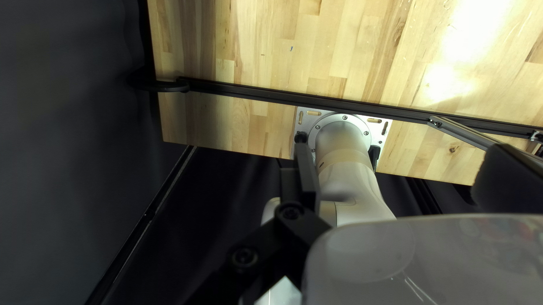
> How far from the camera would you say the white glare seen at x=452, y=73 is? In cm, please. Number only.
52.9
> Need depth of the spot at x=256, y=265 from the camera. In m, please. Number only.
0.090
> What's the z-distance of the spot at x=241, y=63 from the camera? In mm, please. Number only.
561
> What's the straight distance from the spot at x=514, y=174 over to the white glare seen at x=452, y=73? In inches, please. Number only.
19.1
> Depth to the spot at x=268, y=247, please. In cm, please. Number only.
9.6
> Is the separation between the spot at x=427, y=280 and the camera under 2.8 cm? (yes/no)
No.
